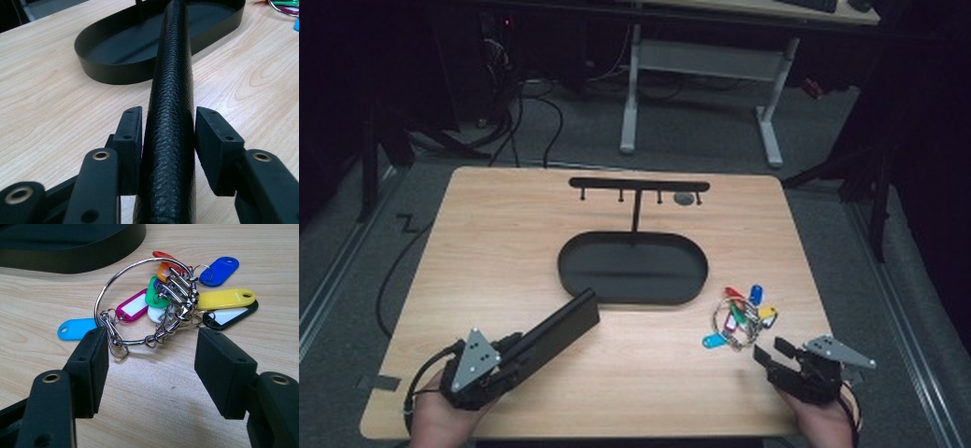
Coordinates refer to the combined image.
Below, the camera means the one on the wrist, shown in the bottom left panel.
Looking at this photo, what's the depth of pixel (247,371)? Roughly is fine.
That's 7 centimeters.

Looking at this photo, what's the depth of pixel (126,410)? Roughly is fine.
That's 13 centimeters.

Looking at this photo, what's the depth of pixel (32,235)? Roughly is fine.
That's 31 centimeters.

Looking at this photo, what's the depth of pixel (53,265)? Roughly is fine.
That's 23 centimeters.

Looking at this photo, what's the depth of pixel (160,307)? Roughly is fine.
That's 16 centimeters.

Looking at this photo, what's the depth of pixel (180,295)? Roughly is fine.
That's 15 centimeters.

